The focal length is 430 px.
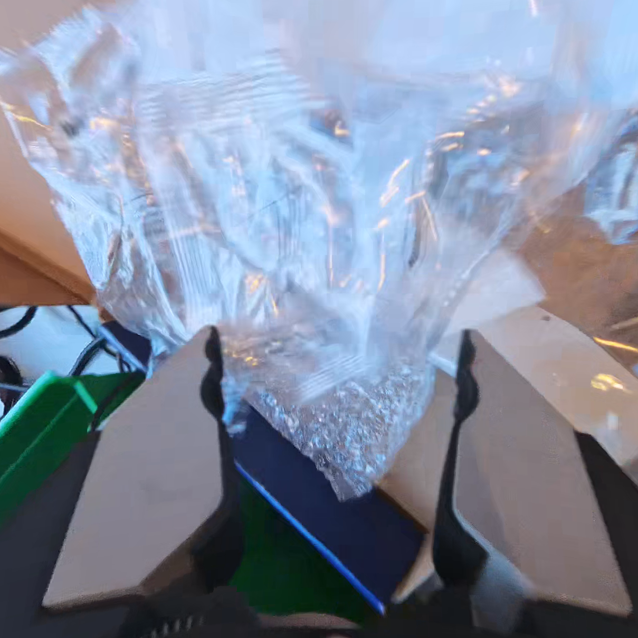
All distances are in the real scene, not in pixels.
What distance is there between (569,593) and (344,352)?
0.105m

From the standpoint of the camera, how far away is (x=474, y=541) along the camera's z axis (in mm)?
63

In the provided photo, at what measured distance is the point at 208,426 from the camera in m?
0.089

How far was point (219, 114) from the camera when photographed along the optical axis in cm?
16.2

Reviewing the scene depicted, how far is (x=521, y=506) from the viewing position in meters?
0.068

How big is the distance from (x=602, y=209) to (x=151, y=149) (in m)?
0.169

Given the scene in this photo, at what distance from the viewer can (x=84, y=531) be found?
6.7 cm

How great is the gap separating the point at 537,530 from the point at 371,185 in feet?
0.362

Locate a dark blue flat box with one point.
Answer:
(328,503)

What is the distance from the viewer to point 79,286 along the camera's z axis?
262 millimetres

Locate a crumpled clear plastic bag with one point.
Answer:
[273, 169]

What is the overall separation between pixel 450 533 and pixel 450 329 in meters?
0.099

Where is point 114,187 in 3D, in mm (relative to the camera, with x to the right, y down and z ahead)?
(-83, -52, 187)

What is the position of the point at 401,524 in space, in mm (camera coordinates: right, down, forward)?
(47, 118, 229)

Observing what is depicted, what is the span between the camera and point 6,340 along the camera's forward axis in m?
0.378

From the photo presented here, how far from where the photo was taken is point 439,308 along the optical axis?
0.153m
